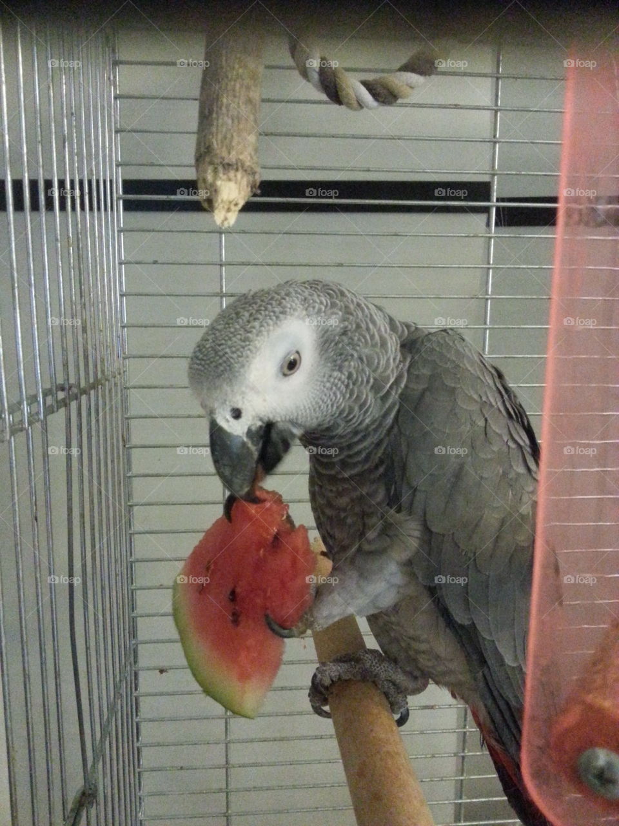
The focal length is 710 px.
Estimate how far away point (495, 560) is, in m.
0.294
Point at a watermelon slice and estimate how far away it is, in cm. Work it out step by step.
Position in the image: (242, 601)
Edges: (218, 701), (268, 492)
Apparent span = sqrt((268 - 218)**2 + (701 - 492)**2) = 215 px
Physical span ~ 9.9 cm
Distance from the camera = focal length * physical span / apparent span = 710 * 9.9 / 215 = 32.7 cm
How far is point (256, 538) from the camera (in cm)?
32.8
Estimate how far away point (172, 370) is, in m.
0.428
